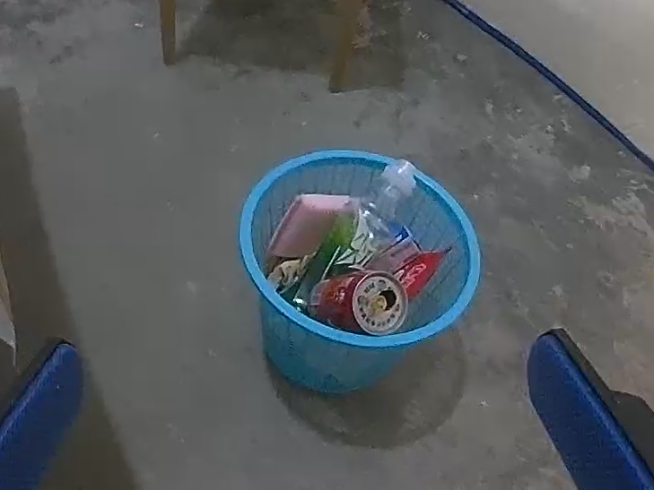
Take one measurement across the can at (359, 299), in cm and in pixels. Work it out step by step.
Physical size ≈ 5.2 cm
Edge pixels: (355, 330), (364, 272)
Size in the image = √((364 − 355)² + (330 − 272)²) = 59 px
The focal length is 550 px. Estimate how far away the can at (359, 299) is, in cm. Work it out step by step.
Distance from the camera = focal length × physical size / size in the image = 550 × 5.2 / 59 = 48.5 cm
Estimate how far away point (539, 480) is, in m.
0.590
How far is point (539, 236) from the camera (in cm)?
88.1
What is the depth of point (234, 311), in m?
0.719
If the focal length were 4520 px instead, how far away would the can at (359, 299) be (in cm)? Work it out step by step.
Distance from the camera = focal length × physical size / size in the image = 4520 × 5.2 / 59 = 398.4 cm
